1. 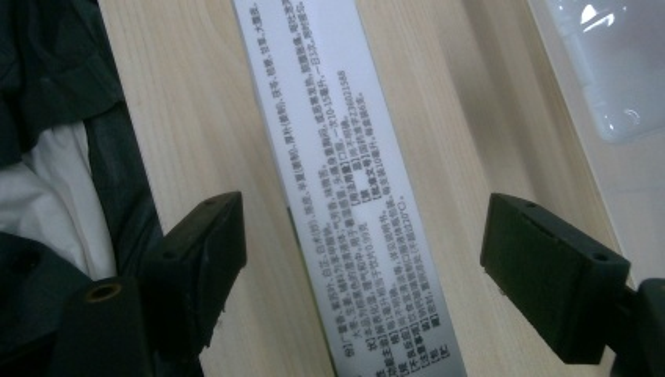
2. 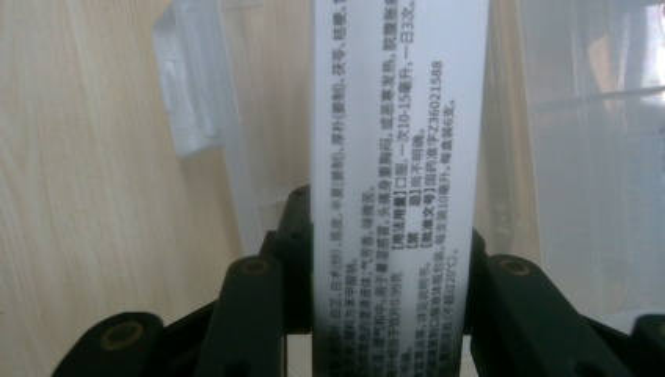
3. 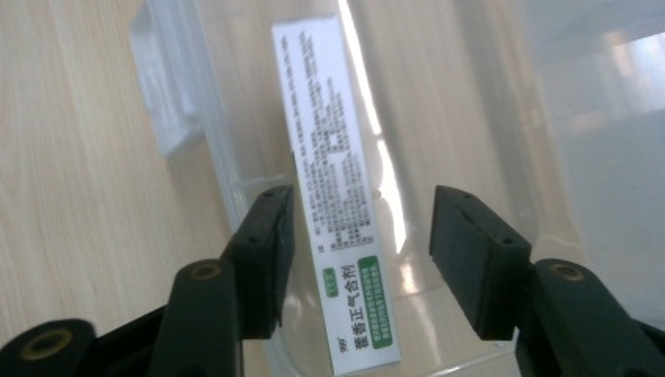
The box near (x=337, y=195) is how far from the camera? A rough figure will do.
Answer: The z-distance from the camera to the box near (x=337, y=195) is 5 inches.
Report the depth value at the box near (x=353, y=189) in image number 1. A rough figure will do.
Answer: The box near (x=353, y=189) in image number 1 appears at a camera distance of 3 inches.
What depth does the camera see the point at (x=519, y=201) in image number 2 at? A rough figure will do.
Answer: The point at (x=519, y=201) in image number 2 appears at a camera distance of 10 inches.
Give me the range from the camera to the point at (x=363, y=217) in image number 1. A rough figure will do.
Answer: Relative to the camera, the point at (x=363, y=217) in image number 1 sits at a depth of 3 inches.
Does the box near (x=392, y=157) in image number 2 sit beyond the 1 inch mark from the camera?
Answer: Yes.
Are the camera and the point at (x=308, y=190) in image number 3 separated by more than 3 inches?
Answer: Yes.
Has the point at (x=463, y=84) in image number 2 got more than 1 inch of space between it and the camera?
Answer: Yes.
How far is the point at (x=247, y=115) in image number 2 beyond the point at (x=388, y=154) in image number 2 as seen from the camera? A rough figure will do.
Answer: The front-to-back separation from the point at (x=388, y=154) in image number 2 back to the point at (x=247, y=115) in image number 2 is 7 inches.
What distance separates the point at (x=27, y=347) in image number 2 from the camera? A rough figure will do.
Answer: The estimated depth of the point at (x=27, y=347) in image number 2 from the camera is 9 inches.
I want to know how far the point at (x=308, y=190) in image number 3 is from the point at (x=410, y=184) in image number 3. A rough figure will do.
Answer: The 3D distance between the point at (x=308, y=190) in image number 3 and the point at (x=410, y=184) in image number 3 comes to 5 inches.
